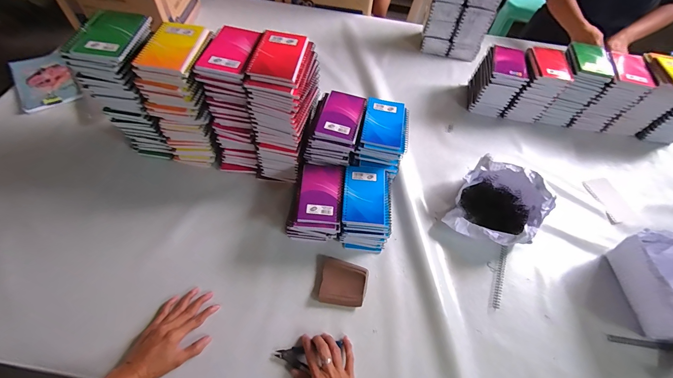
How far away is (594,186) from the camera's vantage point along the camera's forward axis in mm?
769

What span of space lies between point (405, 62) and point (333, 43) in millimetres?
267

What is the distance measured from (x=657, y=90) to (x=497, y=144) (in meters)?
0.401

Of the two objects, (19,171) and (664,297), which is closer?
(664,297)

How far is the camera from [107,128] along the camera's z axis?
0.782 meters

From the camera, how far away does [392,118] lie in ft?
2.061

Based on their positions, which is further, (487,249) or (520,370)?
(487,249)

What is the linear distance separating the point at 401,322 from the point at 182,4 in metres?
1.166

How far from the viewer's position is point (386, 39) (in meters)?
1.099

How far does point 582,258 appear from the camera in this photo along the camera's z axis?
684 millimetres

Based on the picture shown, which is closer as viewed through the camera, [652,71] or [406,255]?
[406,255]

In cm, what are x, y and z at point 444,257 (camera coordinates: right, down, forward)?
(23.6, 15.0, 63.9)

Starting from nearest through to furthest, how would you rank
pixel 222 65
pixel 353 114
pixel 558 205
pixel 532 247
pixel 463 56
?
1. pixel 222 65
2. pixel 353 114
3. pixel 532 247
4. pixel 558 205
5. pixel 463 56

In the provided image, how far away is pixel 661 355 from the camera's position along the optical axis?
22.50 inches

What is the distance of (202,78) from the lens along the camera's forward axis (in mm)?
522

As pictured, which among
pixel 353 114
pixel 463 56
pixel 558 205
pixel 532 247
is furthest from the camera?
pixel 463 56

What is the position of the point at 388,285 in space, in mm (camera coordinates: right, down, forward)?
(108, 200, 602)

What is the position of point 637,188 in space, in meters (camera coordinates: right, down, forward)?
(0.817, -0.001, 0.793)

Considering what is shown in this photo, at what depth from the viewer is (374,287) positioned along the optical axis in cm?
59.7

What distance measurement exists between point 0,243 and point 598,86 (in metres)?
1.500

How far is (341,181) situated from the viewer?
1.969ft

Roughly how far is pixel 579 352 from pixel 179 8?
1.388 meters

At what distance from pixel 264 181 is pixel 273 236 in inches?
5.71
